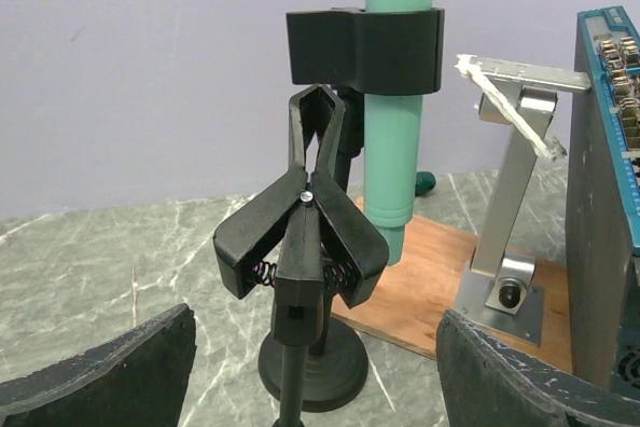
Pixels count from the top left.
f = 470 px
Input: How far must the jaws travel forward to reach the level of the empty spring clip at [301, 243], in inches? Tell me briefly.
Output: The empty spring clip at [301, 243]: 0.4 in.
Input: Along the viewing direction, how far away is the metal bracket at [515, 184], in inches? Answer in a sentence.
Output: It's 17.4 in away.
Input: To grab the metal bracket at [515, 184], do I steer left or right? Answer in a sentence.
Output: I'm going with right.
